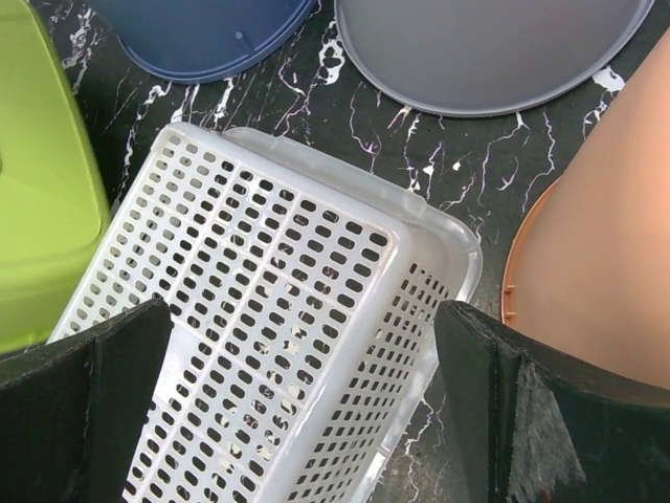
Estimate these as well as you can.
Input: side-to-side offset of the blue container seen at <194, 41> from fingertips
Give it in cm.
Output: That's 10.2 cm left.
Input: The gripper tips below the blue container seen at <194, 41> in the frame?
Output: Yes.
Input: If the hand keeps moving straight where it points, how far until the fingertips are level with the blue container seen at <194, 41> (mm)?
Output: Still 318 mm.
